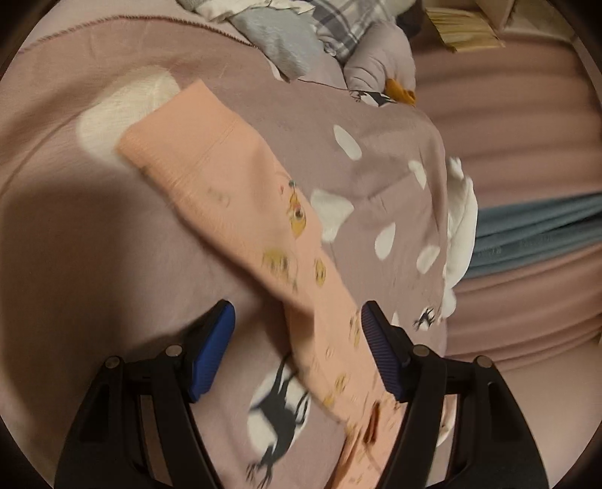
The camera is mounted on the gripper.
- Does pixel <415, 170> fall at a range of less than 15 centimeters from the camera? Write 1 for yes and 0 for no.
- 0
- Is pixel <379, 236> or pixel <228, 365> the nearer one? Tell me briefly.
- Should be pixel <228, 365>.
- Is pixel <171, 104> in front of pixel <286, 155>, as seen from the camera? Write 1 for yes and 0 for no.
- 1
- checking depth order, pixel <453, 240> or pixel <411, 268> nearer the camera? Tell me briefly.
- Pixel <411, 268> is closer to the camera.
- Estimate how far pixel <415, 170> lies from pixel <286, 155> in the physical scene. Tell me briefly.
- Somewhere around 30.2 centimeters.
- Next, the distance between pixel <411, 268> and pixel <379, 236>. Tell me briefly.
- About 16.1 centimeters, straight-line.
